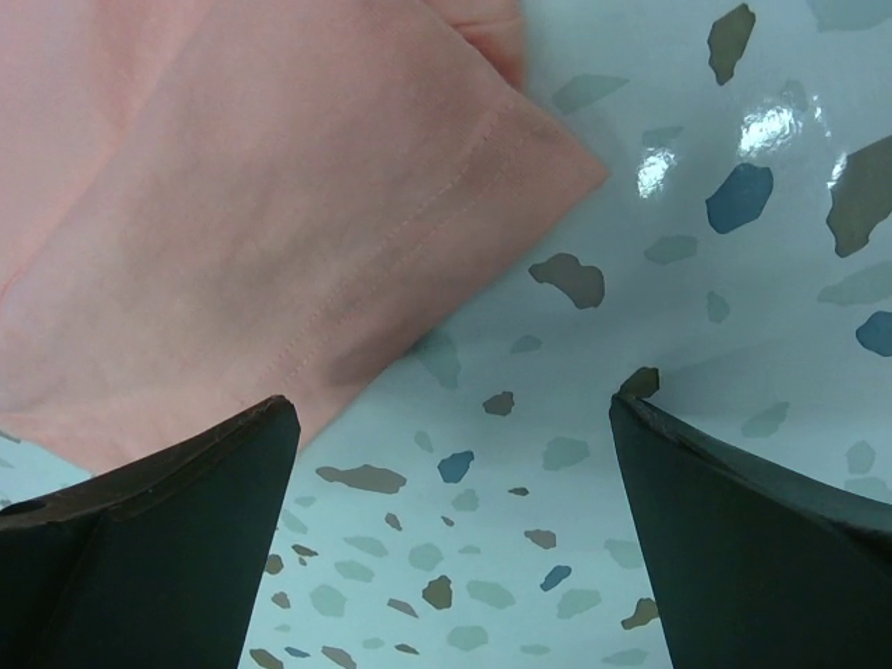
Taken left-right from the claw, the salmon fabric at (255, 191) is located 1.9 in to the left.
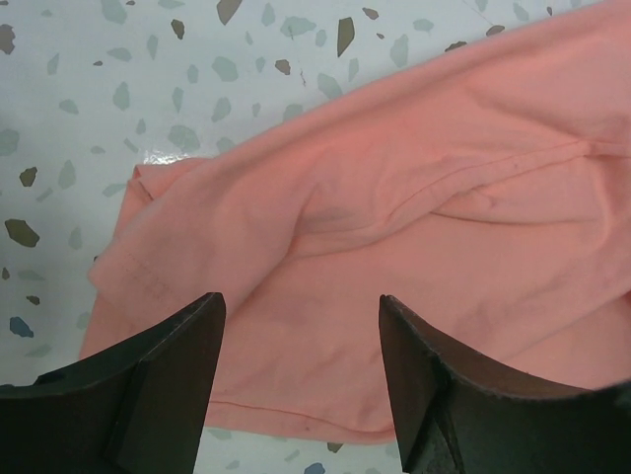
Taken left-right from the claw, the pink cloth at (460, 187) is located 4.0 in to the right.
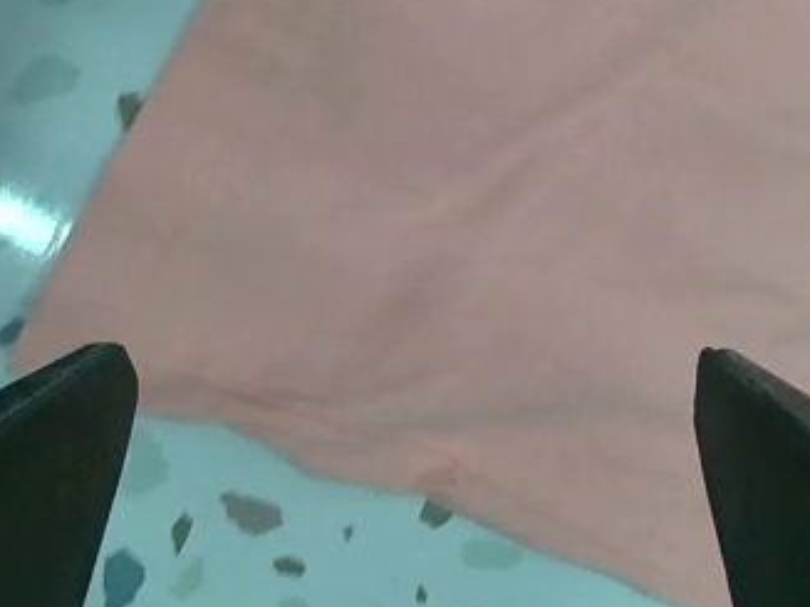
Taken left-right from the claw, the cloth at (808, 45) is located 4.9 in to the right.
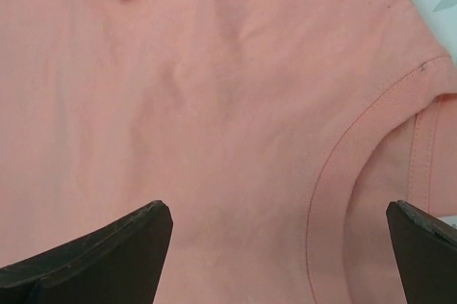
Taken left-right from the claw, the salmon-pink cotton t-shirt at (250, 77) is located 0.7 in to the left.
